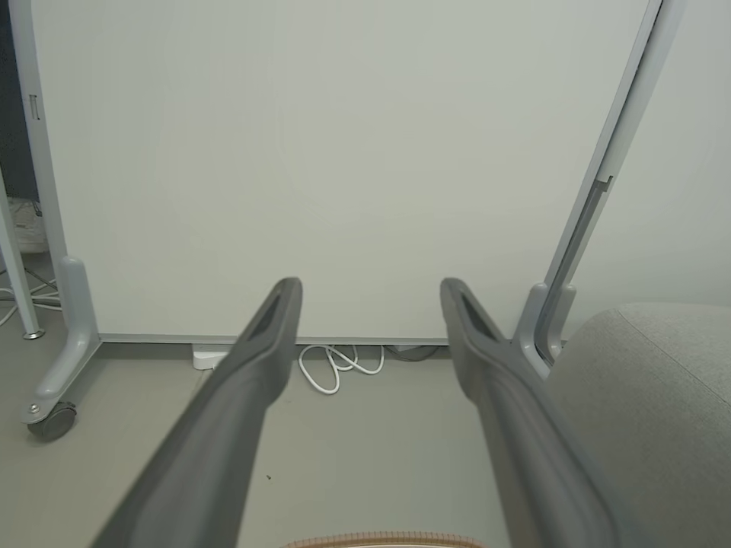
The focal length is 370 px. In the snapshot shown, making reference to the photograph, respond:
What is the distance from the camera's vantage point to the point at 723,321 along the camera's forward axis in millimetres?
513

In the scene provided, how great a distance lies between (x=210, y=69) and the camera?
1.829ft

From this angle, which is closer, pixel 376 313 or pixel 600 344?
pixel 600 344

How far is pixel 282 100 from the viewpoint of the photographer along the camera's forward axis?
591 millimetres

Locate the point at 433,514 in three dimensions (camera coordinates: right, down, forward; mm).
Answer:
(108, 378, 580)

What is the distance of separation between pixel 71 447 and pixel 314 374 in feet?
1.417

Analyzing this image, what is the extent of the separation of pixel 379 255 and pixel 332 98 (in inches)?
11.88

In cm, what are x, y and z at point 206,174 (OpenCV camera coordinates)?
(-26.7, -16.8, 63.0)

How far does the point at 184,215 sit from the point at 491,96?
577 millimetres

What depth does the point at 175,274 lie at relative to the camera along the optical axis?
70.7cm

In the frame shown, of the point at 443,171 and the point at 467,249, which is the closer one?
the point at 443,171

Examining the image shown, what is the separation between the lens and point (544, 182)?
71.6cm

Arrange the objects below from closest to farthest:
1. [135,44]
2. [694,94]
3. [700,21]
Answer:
[135,44] → [700,21] → [694,94]

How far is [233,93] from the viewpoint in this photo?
1.892ft

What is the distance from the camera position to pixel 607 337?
0.552m

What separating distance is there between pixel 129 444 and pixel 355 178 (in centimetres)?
59.2

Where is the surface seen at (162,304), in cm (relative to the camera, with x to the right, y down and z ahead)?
(-39.2, 5.8, 73.3)

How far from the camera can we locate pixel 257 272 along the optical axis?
0.727 meters

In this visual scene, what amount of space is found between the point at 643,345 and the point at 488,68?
1.641ft

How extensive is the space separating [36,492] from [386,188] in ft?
2.358

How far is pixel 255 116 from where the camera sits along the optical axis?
597 mm

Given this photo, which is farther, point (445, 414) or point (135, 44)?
point (445, 414)

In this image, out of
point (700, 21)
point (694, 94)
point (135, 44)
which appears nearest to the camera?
point (135, 44)
